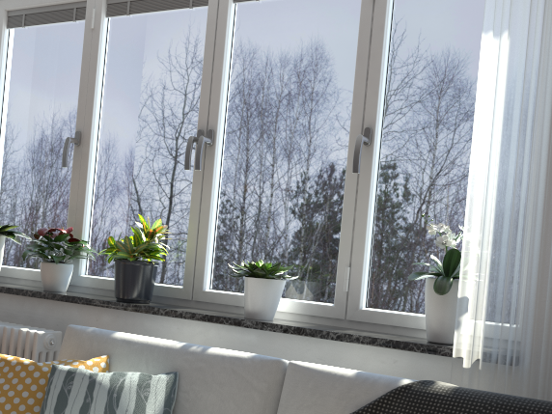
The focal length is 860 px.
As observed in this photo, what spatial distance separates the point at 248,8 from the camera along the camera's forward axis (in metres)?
3.75

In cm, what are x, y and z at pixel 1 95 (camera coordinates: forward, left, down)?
(457, 145, -59)

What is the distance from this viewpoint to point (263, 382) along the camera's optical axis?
9.21ft

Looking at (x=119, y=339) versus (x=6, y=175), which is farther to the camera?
(x=6, y=175)

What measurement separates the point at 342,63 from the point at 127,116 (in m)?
1.15

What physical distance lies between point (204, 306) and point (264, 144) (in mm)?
744

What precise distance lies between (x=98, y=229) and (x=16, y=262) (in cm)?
60

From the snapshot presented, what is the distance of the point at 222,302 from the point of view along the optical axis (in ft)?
11.9

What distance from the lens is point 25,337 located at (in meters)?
3.66

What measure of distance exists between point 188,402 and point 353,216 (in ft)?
3.19

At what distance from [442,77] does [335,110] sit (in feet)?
1.50

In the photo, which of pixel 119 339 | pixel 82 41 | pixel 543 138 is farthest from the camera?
pixel 82 41

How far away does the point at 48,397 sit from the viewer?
2.86 metres

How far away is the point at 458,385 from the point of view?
2.74m

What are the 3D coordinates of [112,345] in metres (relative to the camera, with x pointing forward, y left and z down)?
(3.19, 0.62, 0.52)

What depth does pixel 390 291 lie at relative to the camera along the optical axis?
10.6 ft

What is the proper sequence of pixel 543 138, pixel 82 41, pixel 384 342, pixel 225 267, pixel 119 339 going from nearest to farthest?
pixel 543 138
pixel 384 342
pixel 119 339
pixel 225 267
pixel 82 41

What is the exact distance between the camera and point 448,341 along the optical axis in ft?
9.55

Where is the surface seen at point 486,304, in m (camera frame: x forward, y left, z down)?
(2.69, -0.67, 0.31)

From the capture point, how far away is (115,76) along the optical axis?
163 inches

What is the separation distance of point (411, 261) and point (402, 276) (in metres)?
0.07

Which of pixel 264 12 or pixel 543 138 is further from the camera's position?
pixel 264 12

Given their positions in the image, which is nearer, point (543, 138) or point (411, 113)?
point (543, 138)
